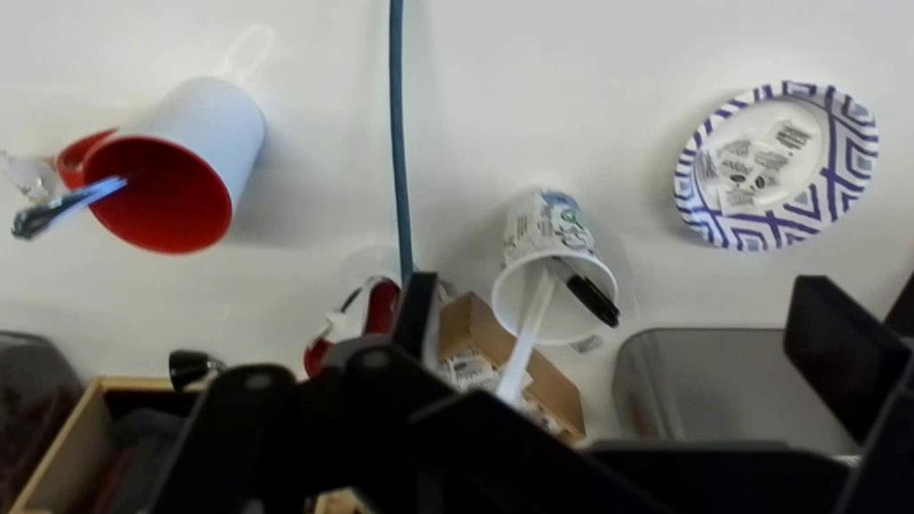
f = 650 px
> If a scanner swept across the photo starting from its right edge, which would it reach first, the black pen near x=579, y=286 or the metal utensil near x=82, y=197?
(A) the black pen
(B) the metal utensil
A
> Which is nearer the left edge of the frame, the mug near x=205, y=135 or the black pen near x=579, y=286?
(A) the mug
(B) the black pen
A
